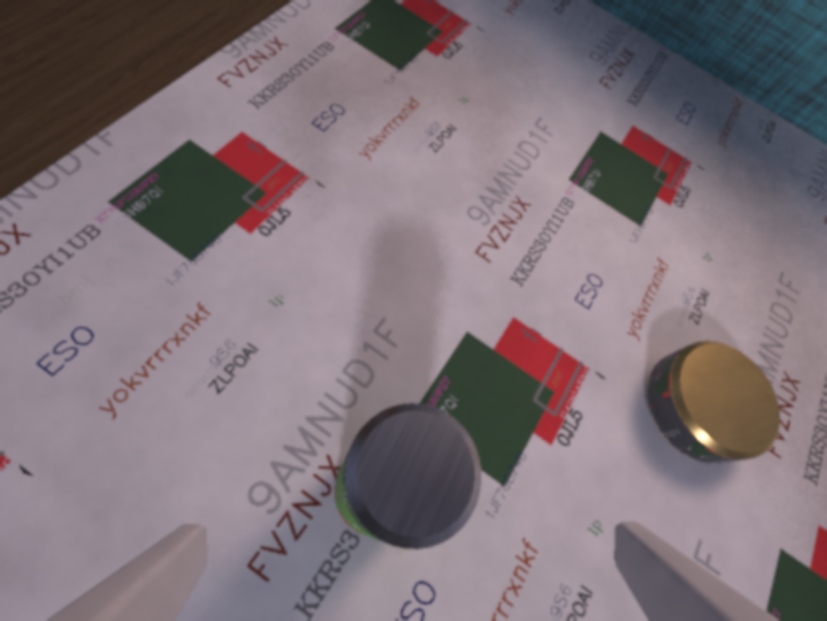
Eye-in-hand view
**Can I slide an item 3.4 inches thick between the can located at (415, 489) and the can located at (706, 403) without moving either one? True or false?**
true

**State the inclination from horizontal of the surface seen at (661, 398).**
90 deg

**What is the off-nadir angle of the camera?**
26 deg

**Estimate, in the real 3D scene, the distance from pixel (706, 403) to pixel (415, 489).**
9.9 inches

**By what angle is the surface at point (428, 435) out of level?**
0 deg

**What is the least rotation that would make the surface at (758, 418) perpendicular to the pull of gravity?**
0 deg

